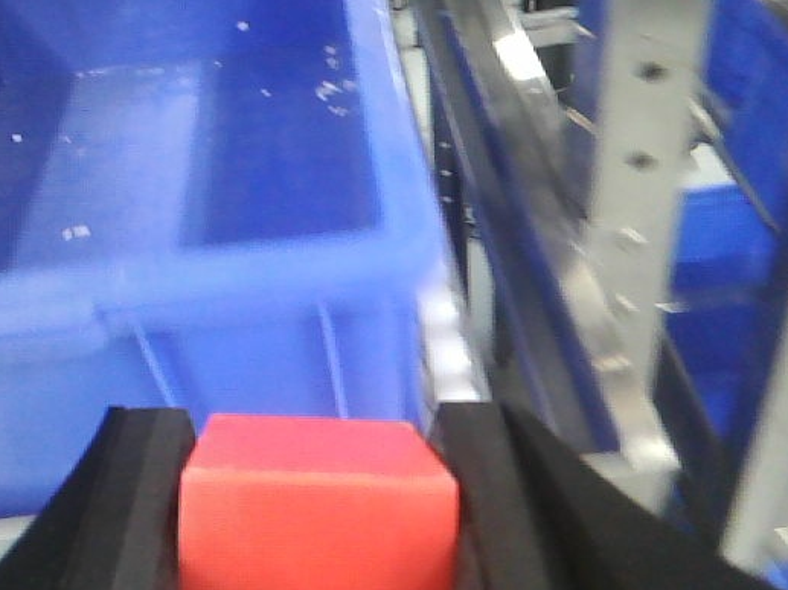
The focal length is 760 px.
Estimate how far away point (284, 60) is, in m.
0.677
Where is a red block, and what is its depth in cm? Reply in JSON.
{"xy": [319, 522], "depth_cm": 8.6}
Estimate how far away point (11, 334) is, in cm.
25.6
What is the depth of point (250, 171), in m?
0.573
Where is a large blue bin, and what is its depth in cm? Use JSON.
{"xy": [125, 177], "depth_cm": 59.2}
